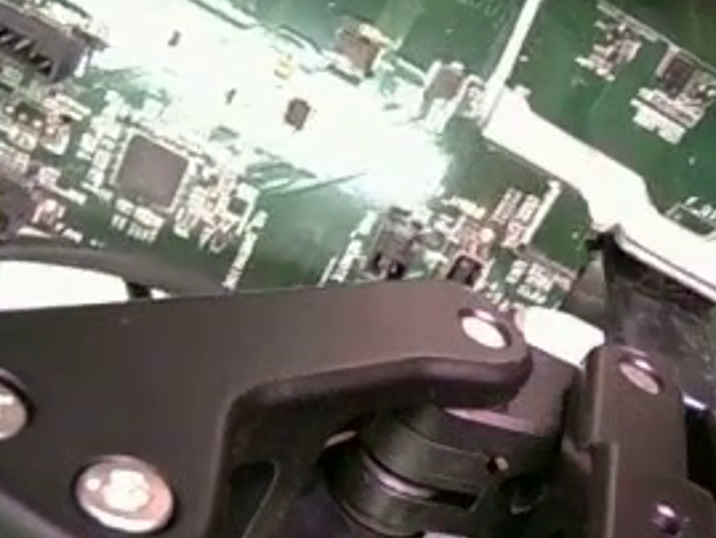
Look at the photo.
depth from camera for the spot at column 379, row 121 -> approx. 19.6cm
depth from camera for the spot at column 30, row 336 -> approx. 8.5cm
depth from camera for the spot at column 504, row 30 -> approx. 18.6cm
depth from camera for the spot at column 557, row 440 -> approx. 11.2cm
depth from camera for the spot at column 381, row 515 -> approx. 10.8cm
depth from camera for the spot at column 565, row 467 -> approx. 10.2cm
